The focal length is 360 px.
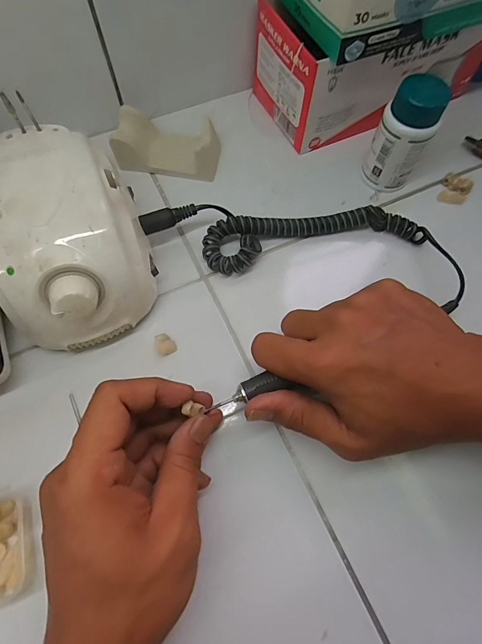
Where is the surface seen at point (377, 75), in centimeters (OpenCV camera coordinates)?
(11.5, -20.9, 30.5)

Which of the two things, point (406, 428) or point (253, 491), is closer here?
point (406, 428)

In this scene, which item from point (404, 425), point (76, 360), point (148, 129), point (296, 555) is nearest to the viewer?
point (404, 425)

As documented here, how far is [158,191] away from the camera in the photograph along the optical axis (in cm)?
33.3

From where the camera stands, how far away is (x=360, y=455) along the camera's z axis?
212 mm

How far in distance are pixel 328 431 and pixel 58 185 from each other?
8.90 inches

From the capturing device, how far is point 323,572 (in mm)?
223

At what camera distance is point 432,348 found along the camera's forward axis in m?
0.201

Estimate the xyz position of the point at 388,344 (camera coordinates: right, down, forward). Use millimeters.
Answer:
(82, 12, 199)

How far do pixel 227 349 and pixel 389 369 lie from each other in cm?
12.2

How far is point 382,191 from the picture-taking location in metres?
0.334

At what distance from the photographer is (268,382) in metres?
0.228

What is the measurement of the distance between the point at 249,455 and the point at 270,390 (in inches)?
2.20

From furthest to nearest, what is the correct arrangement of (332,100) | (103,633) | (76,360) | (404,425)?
1. (332,100)
2. (76,360)
3. (404,425)
4. (103,633)

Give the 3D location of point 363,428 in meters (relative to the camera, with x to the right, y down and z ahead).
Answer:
(0.068, 0.060, 0.201)

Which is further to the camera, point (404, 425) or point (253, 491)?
point (253, 491)

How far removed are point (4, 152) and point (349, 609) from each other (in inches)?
14.14

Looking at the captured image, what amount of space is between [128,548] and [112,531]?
0.011 meters

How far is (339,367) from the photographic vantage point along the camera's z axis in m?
0.198

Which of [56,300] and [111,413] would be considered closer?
[111,413]

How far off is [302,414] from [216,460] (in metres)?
0.074

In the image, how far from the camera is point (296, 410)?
0.711 feet

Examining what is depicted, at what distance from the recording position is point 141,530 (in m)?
0.173
